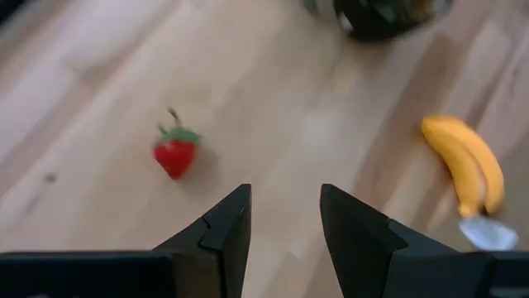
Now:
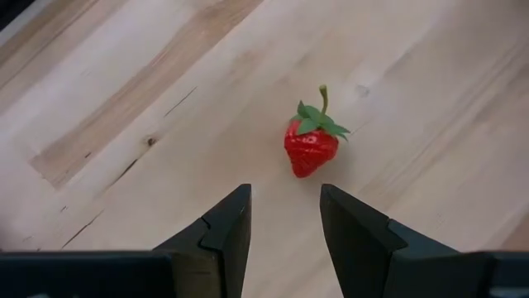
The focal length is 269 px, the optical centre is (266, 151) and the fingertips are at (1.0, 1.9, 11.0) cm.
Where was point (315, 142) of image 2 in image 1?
[175, 149]
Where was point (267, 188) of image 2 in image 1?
[152, 194]
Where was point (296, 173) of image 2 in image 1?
[171, 177]
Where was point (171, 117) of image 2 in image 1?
[65, 157]
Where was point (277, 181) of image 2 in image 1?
[159, 188]
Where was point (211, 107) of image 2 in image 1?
[96, 144]
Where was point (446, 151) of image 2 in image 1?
[286, 140]
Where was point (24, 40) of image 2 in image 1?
out of view
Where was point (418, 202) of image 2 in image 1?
[275, 183]
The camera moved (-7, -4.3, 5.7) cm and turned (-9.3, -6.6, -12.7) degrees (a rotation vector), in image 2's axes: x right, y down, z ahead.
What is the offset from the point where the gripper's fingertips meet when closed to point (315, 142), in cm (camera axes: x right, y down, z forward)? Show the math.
Same point in image 1: (175, 149)
Lens distortion: small
Without the rotation = (175, 149) rotated by (9.3, 6.6, 12.7) degrees = (214, 89)
Shift in x = 214 - 315 = -101 px
Pixels from centre = 214 - 266 = -52 px
Depth = (focal length · move right - pixels from centre · move ahead) / shift = (269 · (-7) - (-52) · 5.7) / (-101) = (-1883 - (-296.4)) / (-101) = -1586.6 / (-101) = 15.7 cm
Right of the camera = (x - centre x) · depth / focal length = (315 - 266) · 15.7 / 269 = 2.9 cm
Down from the camera = (y - centre y) · depth / focal length = (142 - 151) · 15.7 / 269 = -0.5 cm
Offset = (right, down, depth) - fingertips = (2.9, -0.5, 15.7) - (1.0, 1.9, 11.0) = (1.9, -2.4, 4.7) cm
Between the fingers? no
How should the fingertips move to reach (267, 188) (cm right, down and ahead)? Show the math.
Same point in image 1: (152, 194)
Lens distortion: small
Without the rotation = (152, 194) rotated by (9.3, 6.6, 12.7) degrees = (186, 128)
Shift in x = 186 - 267 = -81 px
Pixels from centre = 186 - 266 = -80 px
Depth = (focal length · move right - pixels from centre · move ahead) / shift = (269 · (-7) - (-80) · 5.7) / (-81) = (-1883 - (-456)) / (-81) = -1427 / (-81) = 17.6 cm
Right of the camera = (x - centre x) · depth / focal length = (267 - 266) · 17.6 / 269 = 0.1 cm
Down from the camera = (y - centre y) · depth / focal length = (188 - 151) · 17.6 / 269 = 2.4 cm
Offset = (right, down, depth) - fingertips = (0.1, 2.4, 17.6) - (1.0, 1.9, 11.0) = (-0.9, 0.5, 6.6) cm
Between the fingers? no
